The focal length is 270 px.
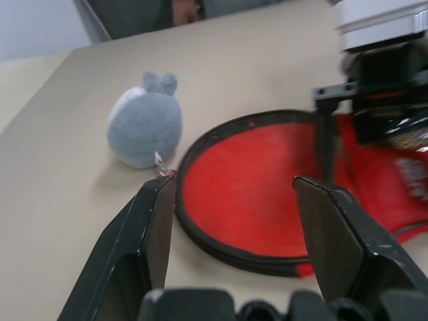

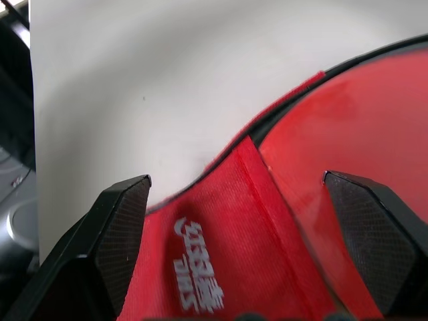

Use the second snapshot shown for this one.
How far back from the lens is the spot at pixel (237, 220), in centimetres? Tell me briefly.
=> Roughly 10.2 cm from the viewpoint.
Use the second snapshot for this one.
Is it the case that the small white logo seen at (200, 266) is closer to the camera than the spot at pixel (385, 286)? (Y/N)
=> N.
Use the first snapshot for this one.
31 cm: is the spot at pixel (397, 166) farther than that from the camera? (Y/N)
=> N.
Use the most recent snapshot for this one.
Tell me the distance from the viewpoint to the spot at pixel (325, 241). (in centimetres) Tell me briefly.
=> I'd estimate 9.6 cm.
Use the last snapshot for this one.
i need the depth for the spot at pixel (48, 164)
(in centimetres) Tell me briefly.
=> It's roughly 19.4 cm from the lens.
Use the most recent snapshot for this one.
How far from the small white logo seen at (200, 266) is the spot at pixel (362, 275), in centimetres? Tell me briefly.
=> It comes to 5.4 cm.
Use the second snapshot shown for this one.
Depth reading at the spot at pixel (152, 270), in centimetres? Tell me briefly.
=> Around 10.0 cm.
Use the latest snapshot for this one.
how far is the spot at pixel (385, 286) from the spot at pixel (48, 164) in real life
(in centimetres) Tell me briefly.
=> About 21.0 cm.
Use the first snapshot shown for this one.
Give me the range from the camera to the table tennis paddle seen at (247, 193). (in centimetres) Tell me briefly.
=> 24.1 cm.
